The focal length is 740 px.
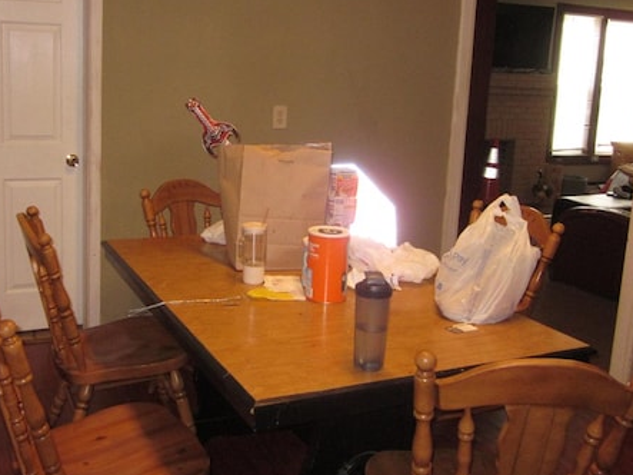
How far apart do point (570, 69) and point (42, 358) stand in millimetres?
6202

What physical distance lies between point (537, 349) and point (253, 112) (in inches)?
92.9

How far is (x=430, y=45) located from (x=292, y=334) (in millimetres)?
2874

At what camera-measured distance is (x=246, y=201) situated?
202 centimetres

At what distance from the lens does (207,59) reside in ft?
11.7

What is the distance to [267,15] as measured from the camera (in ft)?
12.0

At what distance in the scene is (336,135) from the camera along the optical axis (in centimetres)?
396

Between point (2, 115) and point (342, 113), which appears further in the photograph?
point (342, 113)

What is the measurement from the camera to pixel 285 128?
3.82 m

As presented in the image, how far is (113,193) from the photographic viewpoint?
137 inches

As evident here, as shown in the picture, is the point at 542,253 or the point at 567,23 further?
the point at 567,23

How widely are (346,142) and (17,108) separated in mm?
1676

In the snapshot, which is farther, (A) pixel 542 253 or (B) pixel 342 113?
(B) pixel 342 113

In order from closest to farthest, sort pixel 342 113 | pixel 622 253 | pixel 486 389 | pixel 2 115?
pixel 486 389, pixel 2 115, pixel 342 113, pixel 622 253

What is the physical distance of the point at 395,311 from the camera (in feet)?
6.24

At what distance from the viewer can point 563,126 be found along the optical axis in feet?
25.4

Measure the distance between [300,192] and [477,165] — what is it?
102 inches

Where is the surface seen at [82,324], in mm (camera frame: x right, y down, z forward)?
(-1167, 430, 3666)

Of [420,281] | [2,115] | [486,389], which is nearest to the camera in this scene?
[486,389]

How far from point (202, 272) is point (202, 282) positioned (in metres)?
0.11

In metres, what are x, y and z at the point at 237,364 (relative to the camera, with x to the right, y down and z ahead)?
(-0.16, 0.25, 1.48)

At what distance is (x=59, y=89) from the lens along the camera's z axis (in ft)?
11.2

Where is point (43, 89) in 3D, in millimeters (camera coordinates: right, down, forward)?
(-1274, -689, 3373)
